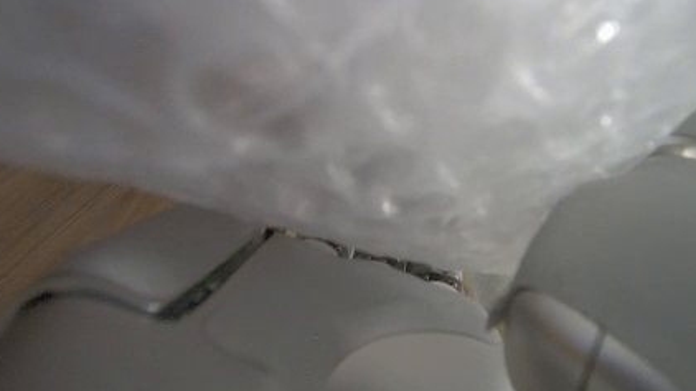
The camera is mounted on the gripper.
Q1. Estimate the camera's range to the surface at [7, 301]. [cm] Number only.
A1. 35.7

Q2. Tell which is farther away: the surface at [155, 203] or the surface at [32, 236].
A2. surface at [155, 203]

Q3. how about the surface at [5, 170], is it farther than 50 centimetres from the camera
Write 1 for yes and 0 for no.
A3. 0

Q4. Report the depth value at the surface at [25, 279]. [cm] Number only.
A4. 35.6

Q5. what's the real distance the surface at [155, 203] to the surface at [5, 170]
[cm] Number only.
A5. 14.0

